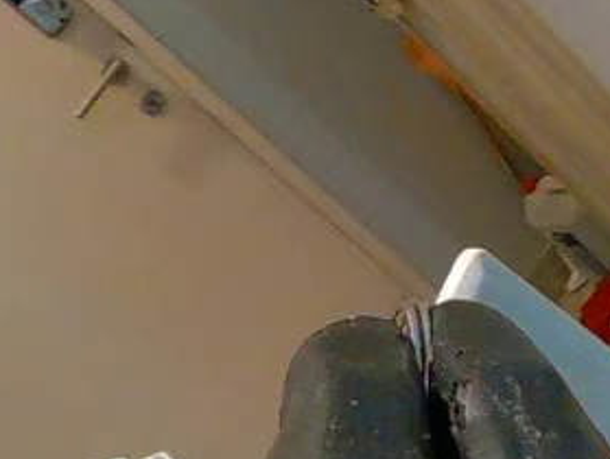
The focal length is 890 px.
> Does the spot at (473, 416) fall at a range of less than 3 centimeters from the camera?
no
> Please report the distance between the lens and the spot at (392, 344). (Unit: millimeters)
approximately 82 millimeters
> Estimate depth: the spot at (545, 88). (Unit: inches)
approximately 49.2 inches
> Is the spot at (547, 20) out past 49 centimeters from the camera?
yes
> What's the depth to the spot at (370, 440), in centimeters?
approximately 6.7 centimeters
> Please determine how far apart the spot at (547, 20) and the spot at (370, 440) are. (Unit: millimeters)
approximately 900 millimeters
